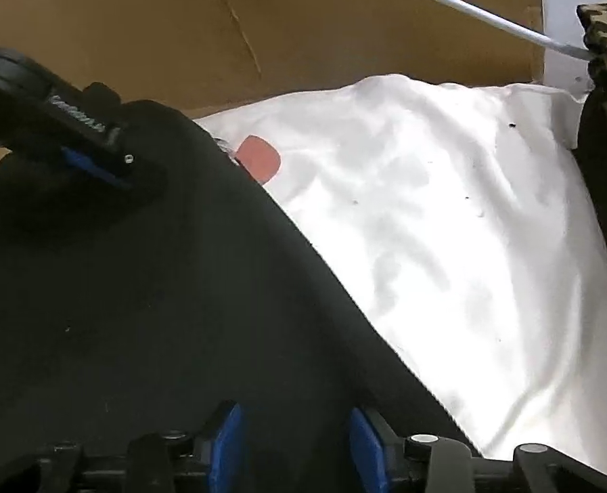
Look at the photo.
1. please estimate depth for the point at column 512, row 172
about 244 millimetres
2. Could you estimate how far the point at column 467, row 84 is from the camera?
about 354 millimetres
3. So how far away from us is the point at column 386, row 370 in this picture?
about 151 millimetres
4. which is deeper the point at column 274, row 113 or the point at column 439, row 343
the point at column 274, row 113
